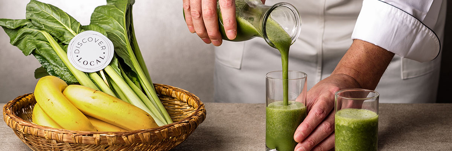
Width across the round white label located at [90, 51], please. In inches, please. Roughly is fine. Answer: About 3 inches.
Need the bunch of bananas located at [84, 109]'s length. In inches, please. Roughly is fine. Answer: Around 8 inches, longest side.
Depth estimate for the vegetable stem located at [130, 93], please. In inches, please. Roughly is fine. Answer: Roughly 46 inches.
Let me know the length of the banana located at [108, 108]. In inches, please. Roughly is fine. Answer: Best guess, 6 inches.
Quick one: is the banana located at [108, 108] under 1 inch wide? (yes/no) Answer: No
